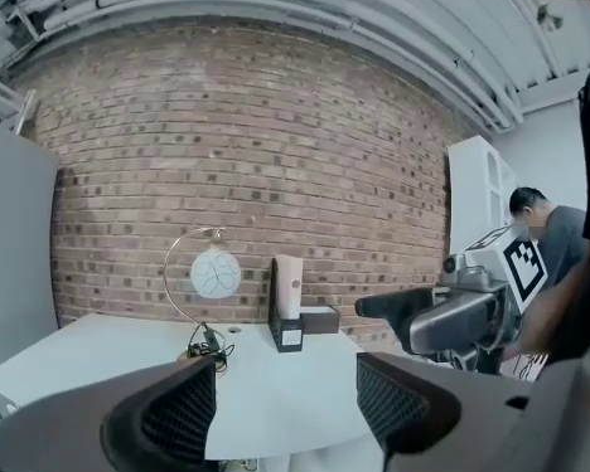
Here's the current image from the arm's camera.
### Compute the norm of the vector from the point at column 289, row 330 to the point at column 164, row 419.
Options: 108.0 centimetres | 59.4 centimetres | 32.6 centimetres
59.4 centimetres

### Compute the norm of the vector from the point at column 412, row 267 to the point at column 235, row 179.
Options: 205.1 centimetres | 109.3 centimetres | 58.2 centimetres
109.3 centimetres

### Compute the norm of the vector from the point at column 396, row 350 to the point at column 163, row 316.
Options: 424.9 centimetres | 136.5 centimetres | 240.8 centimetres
136.5 centimetres

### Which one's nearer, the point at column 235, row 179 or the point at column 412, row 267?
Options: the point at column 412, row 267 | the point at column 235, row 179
the point at column 235, row 179

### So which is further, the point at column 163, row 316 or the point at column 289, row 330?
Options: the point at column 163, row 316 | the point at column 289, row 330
the point at column 163, row 316

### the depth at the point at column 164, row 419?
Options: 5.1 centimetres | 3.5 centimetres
3.5 centimetres

